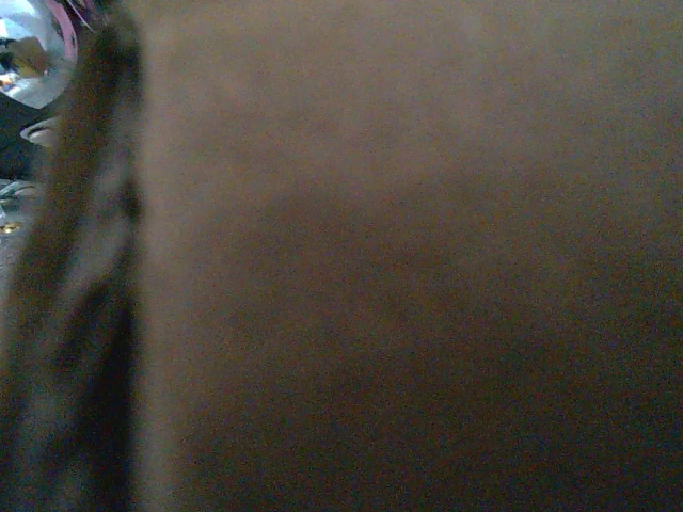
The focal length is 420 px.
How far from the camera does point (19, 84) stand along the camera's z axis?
7.9 cm

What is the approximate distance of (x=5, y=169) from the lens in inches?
3.87

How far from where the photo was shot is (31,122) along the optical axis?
0.088 meters

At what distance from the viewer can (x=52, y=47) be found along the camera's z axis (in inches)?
3.14

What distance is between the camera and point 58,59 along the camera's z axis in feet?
0.266

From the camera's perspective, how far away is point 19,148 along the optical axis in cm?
9.4

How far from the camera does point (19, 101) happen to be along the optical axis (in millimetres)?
81
